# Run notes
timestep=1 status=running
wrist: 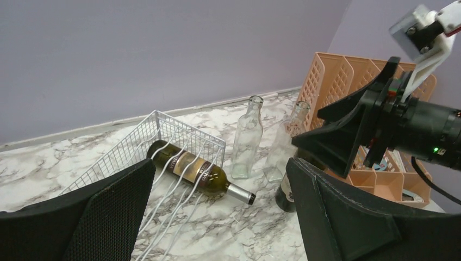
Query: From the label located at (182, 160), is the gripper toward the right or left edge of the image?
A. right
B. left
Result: A
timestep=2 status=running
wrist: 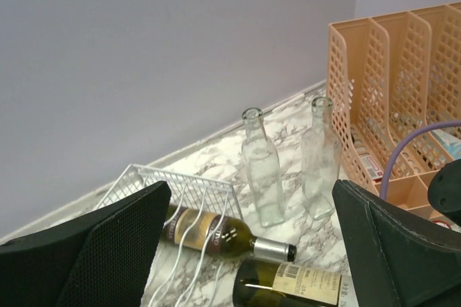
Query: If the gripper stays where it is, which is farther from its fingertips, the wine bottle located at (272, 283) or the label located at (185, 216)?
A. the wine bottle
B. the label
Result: B
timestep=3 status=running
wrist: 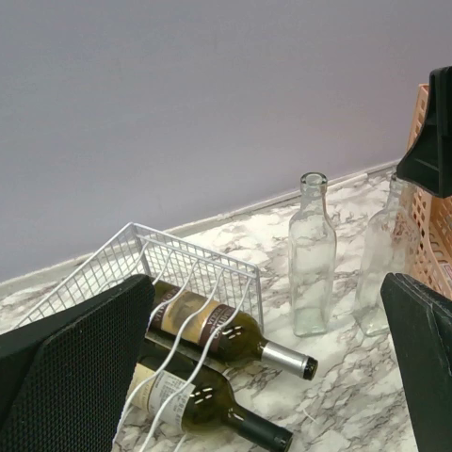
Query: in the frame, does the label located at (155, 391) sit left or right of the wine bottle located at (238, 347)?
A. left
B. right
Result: A
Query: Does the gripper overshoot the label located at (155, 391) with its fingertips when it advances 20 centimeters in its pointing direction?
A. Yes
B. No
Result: A
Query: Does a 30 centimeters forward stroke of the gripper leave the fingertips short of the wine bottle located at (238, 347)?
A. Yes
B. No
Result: B
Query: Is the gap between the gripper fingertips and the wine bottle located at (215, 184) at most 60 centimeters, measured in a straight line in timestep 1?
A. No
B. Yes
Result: B
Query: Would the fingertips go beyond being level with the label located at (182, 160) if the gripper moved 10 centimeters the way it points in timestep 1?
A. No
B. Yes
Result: A
